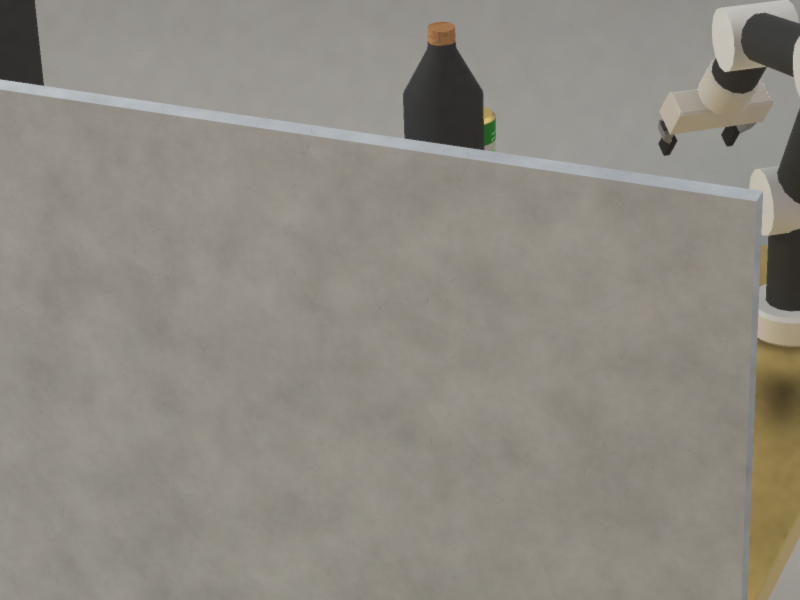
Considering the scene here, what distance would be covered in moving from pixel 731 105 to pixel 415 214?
81.4 cm

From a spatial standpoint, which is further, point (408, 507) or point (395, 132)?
point (395, 132)

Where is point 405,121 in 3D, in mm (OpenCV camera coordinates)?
(6, -195, 2732)

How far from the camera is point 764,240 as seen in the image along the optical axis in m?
4.594

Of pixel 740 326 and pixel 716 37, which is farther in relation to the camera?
pixel 716 37

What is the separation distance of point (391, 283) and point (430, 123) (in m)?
0.569

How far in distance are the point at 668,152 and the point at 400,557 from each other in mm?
809

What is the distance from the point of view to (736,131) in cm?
293.5

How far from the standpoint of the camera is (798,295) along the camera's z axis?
8.759ft

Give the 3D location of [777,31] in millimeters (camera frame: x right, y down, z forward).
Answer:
(397, -282, 2624)

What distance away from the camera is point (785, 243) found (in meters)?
2.644

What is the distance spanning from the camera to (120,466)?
238.5cm

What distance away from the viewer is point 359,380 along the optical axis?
2.225 meters

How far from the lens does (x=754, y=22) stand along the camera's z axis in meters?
2.715

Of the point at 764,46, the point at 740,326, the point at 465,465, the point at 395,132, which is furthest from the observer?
the point at 395,132

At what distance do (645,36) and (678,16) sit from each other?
0.458ft

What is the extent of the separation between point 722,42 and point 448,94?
0.324 meters

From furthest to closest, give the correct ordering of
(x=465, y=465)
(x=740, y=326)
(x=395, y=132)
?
(x=395, y=132) > (x=465, y=465) > (x=740, y=326)

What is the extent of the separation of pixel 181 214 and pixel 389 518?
338 mm

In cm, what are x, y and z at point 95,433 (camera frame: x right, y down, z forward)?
(-29.0, 12.7, 237.9)

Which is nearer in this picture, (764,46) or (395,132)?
(764,46)

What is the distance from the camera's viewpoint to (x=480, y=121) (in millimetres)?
2727

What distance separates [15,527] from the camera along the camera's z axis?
247.8cm
